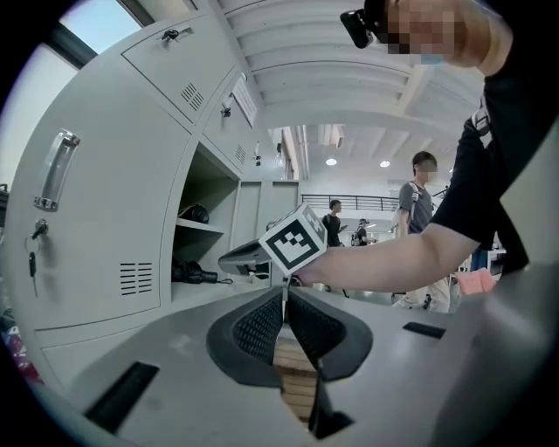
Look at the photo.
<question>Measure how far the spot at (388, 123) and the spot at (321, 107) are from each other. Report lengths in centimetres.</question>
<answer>I'd say 87.0cm.</answer>
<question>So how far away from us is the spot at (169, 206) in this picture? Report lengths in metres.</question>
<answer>Its depth is about 0.235m.</answer>
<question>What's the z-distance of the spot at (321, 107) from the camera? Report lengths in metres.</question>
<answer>About 1.259m.</answer>
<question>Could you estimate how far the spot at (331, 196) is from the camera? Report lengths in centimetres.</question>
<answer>Looks like 657.1cm.</answer>
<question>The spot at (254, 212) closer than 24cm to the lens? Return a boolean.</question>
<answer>false</answer>
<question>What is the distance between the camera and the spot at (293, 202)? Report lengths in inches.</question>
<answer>The spot at (293, 202) sits about 19.4in away.</answer>
